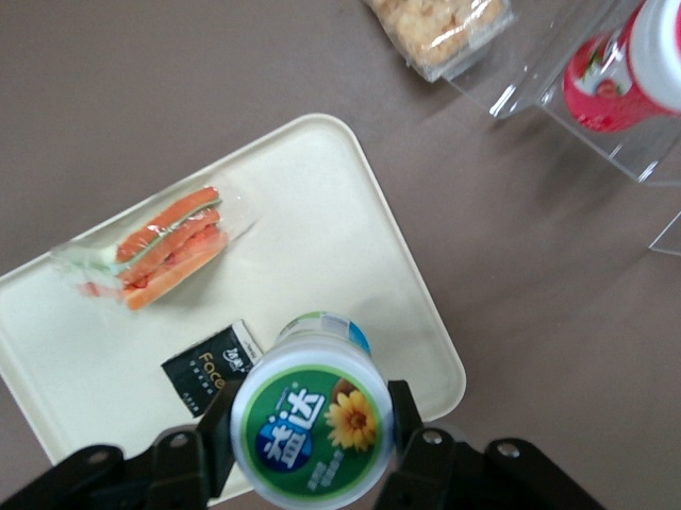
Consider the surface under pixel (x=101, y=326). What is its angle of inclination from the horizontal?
0°.
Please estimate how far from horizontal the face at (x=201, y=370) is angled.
2°.
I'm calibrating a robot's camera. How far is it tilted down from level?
80°.
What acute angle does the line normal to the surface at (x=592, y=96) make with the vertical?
90°.
